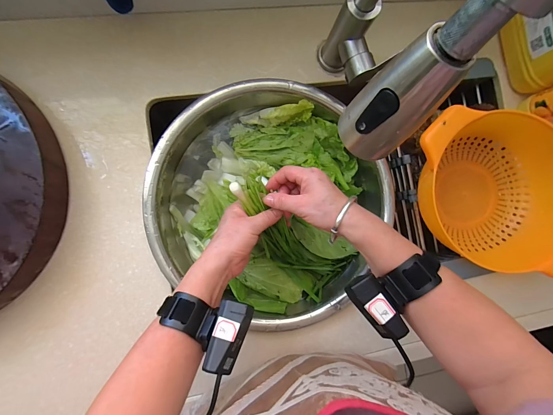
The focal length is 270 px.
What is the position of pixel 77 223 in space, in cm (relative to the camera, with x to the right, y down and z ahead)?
(-27.8, 2.3, 37.7)

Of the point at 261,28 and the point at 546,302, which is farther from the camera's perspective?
the point at 546,302

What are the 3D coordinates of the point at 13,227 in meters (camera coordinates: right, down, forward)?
(-0.315, 0.024, 0.324)

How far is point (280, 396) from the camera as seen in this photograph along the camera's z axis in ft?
0.683

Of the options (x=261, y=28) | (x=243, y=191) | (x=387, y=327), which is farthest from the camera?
(x=261, y=28)

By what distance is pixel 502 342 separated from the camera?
0.811 feet

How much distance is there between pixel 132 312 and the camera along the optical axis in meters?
0.379

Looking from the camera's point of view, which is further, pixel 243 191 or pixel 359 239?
pixel 243 191

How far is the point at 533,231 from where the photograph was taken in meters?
0.431

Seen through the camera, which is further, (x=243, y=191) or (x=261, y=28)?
(x=261, y=28)

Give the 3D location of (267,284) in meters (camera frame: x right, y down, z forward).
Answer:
(-0.015, 0.126, 0.443)

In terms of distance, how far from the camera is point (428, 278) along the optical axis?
0.895ft

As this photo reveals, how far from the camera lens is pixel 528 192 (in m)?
0.457

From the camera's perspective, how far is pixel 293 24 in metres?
0.433

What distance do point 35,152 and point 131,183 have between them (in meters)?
0.109

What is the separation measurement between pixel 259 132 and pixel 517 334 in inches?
15.67

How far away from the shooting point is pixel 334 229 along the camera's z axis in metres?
0.312

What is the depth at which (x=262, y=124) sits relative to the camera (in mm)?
455

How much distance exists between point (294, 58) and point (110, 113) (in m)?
0.289

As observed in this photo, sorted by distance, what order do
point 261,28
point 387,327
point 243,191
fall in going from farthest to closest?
point 261,28 > point 243,191 > point 387,327

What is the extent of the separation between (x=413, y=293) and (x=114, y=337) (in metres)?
0.388

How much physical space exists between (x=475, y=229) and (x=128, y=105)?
603 mm

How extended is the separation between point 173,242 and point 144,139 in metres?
0.159
